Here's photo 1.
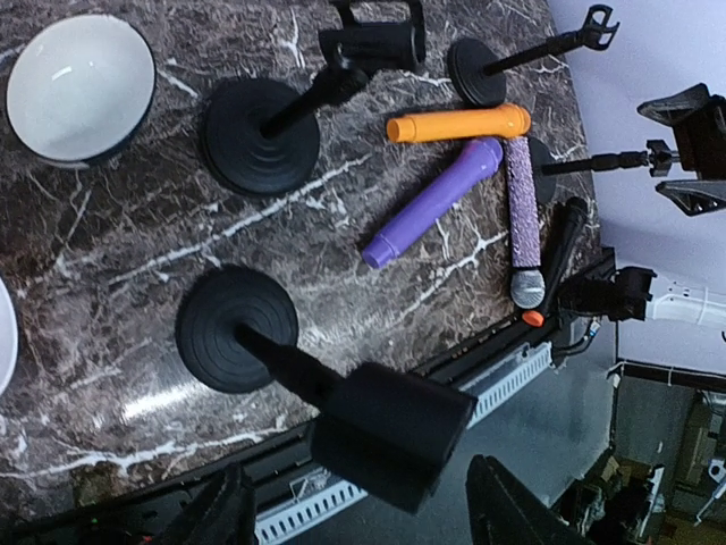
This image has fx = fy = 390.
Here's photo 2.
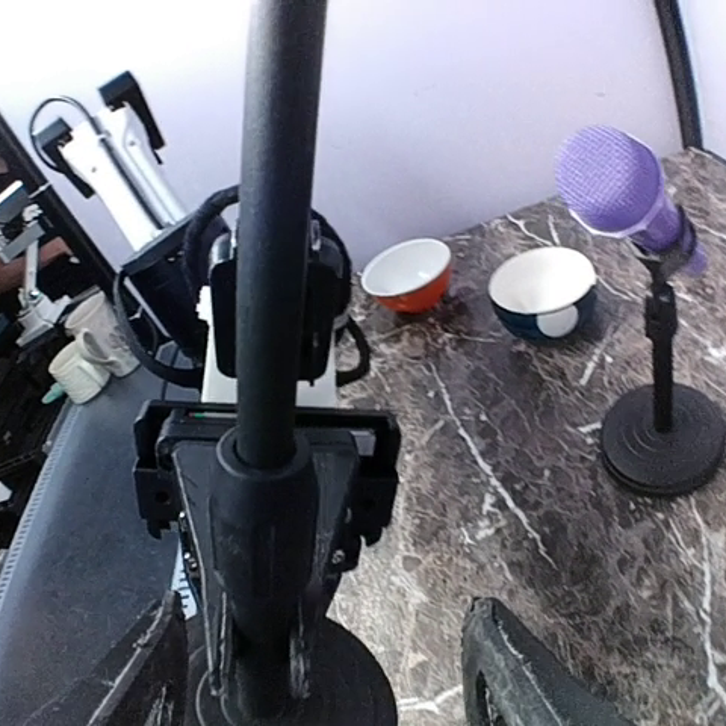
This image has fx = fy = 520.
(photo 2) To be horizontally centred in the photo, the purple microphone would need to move left.
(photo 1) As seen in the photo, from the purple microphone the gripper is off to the left.
